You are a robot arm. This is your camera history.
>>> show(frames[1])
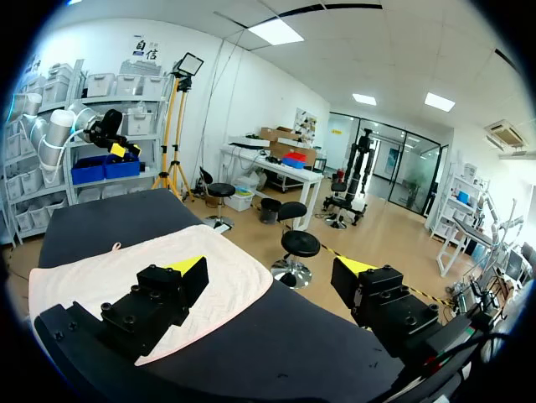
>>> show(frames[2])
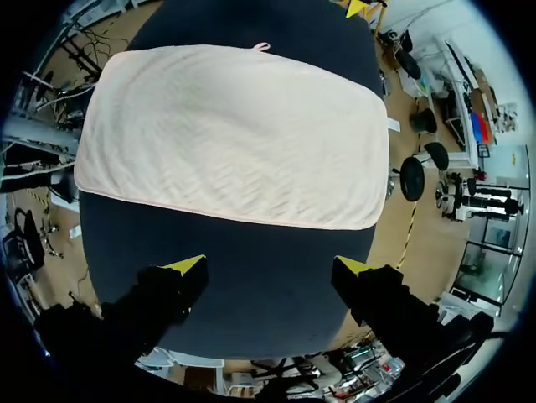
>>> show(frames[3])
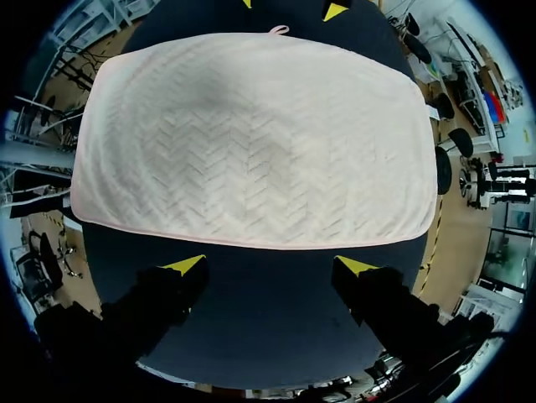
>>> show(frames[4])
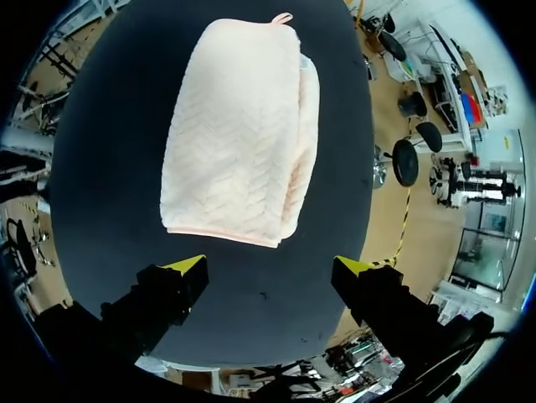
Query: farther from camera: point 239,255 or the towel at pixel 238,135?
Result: point 239,255
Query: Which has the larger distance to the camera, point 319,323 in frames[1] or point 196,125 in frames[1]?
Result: point 196,125 in frames[1]
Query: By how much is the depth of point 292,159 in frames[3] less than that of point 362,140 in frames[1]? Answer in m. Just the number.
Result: 2.05
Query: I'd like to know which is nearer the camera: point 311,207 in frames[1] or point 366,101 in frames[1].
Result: point 311,207 in frames[1]
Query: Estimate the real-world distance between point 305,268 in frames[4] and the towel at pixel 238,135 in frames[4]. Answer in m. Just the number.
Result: 0.23
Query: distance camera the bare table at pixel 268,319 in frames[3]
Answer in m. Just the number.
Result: 0.22
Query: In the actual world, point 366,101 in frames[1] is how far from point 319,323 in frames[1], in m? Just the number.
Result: 4.17
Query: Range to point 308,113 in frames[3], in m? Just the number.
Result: 0.22
